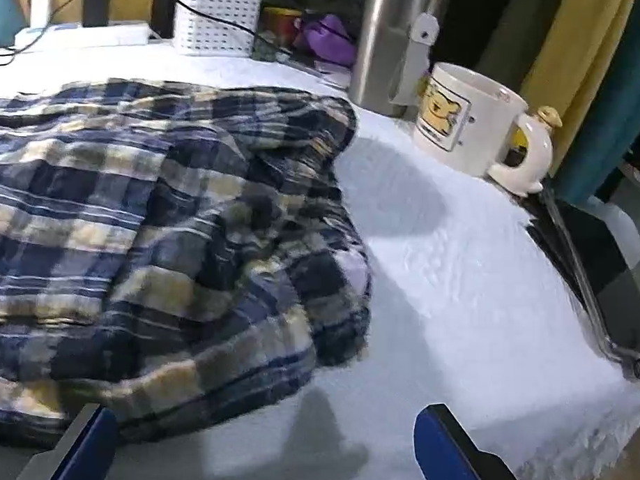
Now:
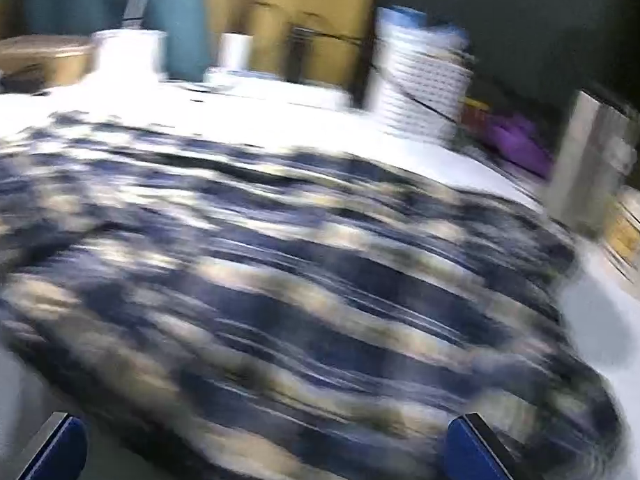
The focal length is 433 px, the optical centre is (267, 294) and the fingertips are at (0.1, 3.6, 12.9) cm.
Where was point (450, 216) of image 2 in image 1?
[201, 113]
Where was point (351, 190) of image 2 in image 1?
[107, 111]
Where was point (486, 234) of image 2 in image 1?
[236, 122]
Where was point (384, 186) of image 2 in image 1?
[141, 100]
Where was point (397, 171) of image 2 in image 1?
[161, 84]
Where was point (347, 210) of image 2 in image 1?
[83, 128]
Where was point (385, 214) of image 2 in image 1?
[120, 124]
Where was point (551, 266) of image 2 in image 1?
[318, 141]
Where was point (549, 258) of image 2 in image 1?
[304, 130]
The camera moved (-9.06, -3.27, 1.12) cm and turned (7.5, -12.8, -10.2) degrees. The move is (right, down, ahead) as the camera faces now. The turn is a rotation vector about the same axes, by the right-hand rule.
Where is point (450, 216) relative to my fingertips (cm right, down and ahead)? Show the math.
In image 1: (201, 113)
Lens distortion: too large to triangulate
Depth by eye ~ 26.7 cm
Right of the camera ~ 12.2 cm
Down from the camera ~ -5.2 cm
Offset = (right, down, depth) - fingertips = (12.2, -5.2, 26.7) - (0.1, 3.6, 12.9) = (12.1, -8.8, 13.8) cm
If I closed now, would that point be between the fingertips? no
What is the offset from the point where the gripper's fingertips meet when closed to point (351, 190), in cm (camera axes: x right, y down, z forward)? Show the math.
In image 1: (107, 111)
Lens distortion: too large to triangulate
Depth by eye ~ 29.4 cm
Right of the camera ~ 5.9 cm
Down from the camera ~ -7.2 cm
Offset = (right, down, depth) - fingertips = (5.9, -7.2, 29.4) - (0.1, 3.6, 12.9) = (5.8, -10.8, 16.5) cm
If I closed now, would that point be between the fingertips? no
